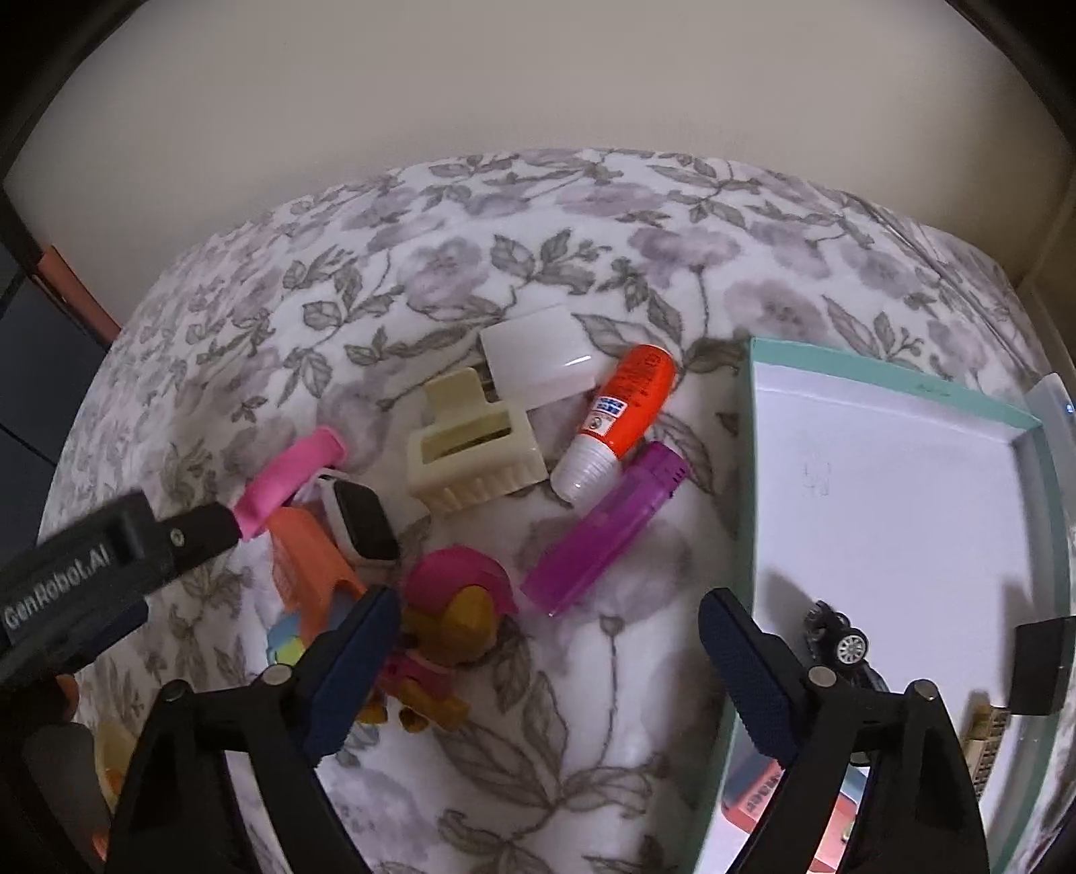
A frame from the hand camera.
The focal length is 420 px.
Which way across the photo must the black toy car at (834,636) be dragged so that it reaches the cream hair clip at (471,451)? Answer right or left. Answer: left
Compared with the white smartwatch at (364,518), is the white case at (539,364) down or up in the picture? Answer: up
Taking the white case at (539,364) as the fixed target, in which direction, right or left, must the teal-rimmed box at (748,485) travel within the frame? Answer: left
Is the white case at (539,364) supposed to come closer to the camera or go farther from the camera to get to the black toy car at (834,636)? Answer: closer
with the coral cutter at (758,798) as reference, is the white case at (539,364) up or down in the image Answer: up
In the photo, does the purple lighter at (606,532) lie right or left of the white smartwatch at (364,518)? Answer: right
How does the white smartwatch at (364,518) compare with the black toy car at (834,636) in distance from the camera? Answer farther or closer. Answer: farther
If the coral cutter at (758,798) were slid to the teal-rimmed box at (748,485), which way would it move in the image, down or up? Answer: up
